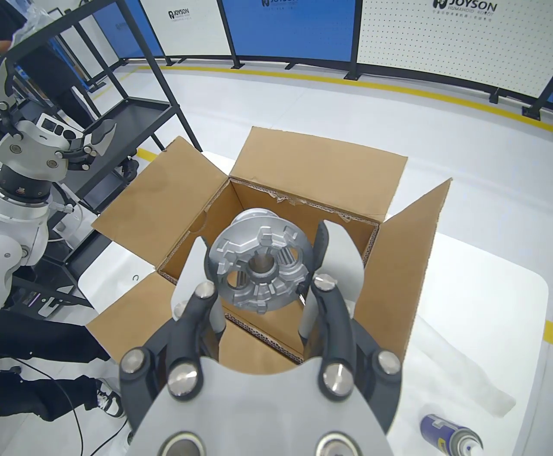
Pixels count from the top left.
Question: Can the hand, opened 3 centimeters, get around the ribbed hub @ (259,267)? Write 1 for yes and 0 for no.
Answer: 0

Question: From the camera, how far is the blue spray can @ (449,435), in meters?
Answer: 0.242 meters

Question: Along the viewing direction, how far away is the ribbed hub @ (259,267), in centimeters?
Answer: 10.9 centimeters

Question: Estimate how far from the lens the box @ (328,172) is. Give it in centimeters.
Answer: 35.6 centimeters

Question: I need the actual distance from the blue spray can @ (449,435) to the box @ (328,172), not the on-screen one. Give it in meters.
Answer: 0.403 meters

